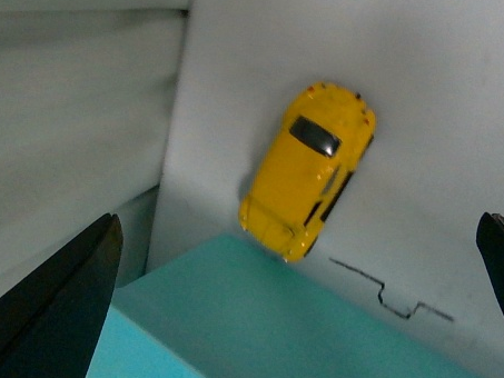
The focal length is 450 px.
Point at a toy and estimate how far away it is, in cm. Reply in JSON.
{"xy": [309, 170], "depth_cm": 21.4}
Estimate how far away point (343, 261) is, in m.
0.253
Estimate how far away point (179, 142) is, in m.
0.299
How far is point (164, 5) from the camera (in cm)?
26.0
